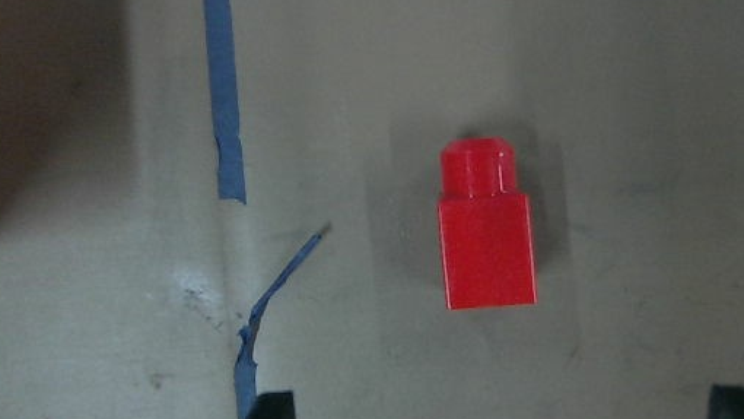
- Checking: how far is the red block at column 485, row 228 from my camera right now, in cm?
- 22.8 cm
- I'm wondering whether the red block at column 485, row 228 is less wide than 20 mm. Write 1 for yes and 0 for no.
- 0
